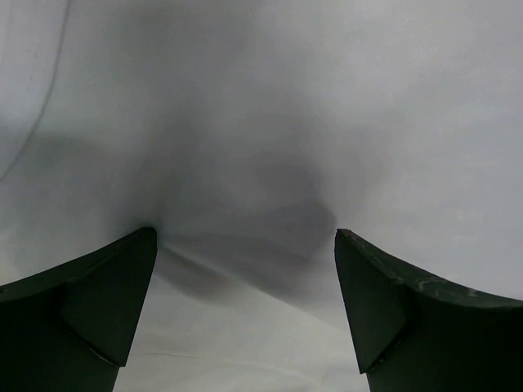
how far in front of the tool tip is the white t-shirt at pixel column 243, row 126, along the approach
1.8 centimetres.

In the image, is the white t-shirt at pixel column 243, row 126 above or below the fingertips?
Above.

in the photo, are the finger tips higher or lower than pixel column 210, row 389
Higher.

